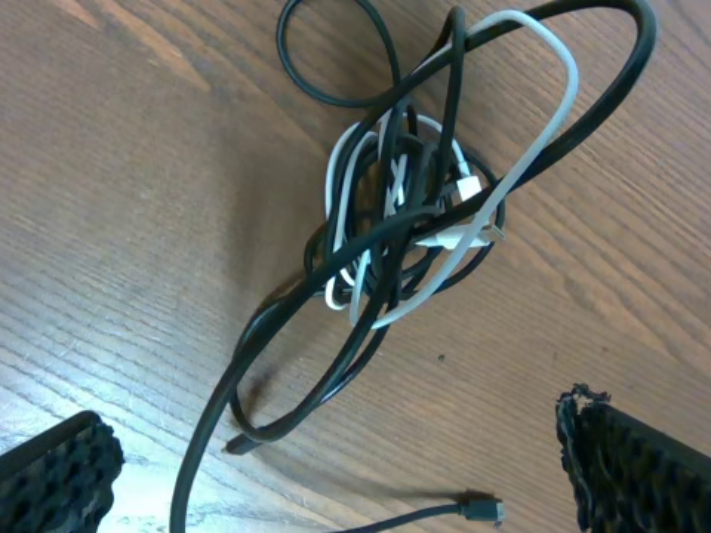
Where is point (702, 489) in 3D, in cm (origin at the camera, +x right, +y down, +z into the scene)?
(4.7, 3.0, 6.5)

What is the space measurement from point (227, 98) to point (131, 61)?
5.0 cm

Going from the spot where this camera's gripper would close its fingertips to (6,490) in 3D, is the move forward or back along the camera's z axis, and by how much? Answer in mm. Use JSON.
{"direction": "back", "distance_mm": 31}

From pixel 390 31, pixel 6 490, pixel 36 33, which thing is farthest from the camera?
pixel 390 31

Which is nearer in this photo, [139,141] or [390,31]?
[139,141]

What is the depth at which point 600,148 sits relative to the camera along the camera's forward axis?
31.8 cm

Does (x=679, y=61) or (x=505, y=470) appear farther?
(x=679, y=61)

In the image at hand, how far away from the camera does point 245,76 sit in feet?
0.839

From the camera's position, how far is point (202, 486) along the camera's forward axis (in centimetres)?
24.6

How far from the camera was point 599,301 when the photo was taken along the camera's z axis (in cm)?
31.5

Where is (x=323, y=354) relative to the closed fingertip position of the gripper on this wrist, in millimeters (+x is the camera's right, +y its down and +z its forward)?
(-14, 15, 170)

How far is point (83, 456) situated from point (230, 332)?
0.550ft

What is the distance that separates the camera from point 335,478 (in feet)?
0.871

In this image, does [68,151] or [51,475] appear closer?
[51,475]

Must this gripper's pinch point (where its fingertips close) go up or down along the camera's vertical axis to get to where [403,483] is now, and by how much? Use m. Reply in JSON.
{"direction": "down", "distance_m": 0.091}

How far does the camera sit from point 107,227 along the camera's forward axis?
0.236 meters

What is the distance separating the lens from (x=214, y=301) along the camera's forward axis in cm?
24.9

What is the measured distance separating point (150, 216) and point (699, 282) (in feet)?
1.181

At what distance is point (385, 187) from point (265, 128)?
0.263ft

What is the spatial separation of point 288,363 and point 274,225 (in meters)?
0.075

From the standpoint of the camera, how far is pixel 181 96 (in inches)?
9.71

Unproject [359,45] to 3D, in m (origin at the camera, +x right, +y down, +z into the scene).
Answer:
(0.002, -0.126, 0.274)

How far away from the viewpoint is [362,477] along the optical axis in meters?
0.269

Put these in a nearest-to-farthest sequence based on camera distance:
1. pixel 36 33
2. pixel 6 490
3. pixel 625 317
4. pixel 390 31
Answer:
pixel 6 490, pixel 36 33, pixel 390 31, pixel 625 317

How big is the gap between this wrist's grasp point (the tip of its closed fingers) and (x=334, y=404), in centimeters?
17.6

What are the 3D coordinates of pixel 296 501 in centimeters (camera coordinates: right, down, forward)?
(-3.2, 12.7, 25.9)

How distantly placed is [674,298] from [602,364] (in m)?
0.074
